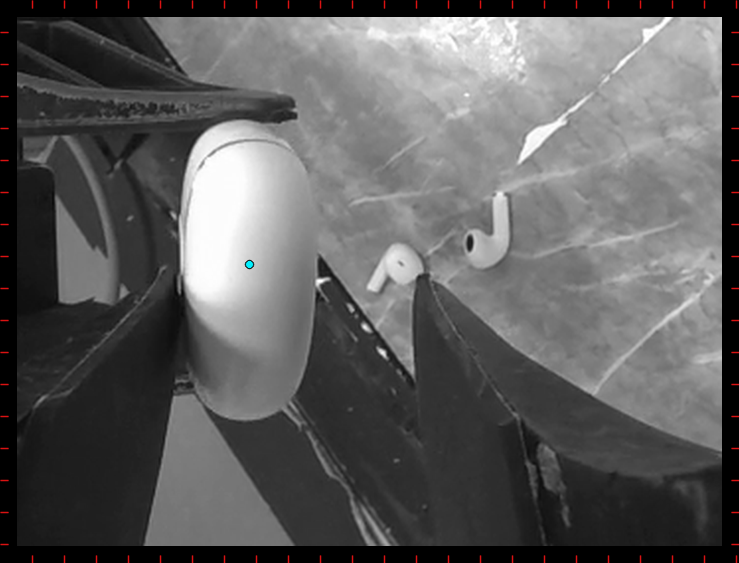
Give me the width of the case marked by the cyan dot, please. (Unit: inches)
Approx. 0.9in.

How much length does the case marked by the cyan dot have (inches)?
Approx. 2.1in.

